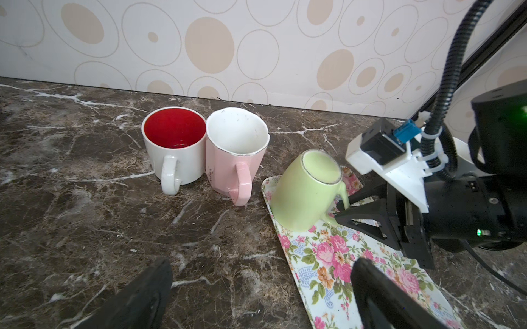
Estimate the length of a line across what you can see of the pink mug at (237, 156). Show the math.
Real span ≈ 6.9 cm
Edges: (205, 145), (259, 164)
Apparent span = √((259 − 205)² + (164 − 145)²) = 57 px
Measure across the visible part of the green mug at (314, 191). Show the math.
Real span ≈ 11.7 cm
Edges: (289, 229), (335, 161)
Apparent span = √((335 − 289)² + (229 − 161)²) = 82 px
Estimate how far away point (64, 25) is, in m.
0.33
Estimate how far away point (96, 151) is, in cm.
29.2
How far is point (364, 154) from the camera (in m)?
0.18
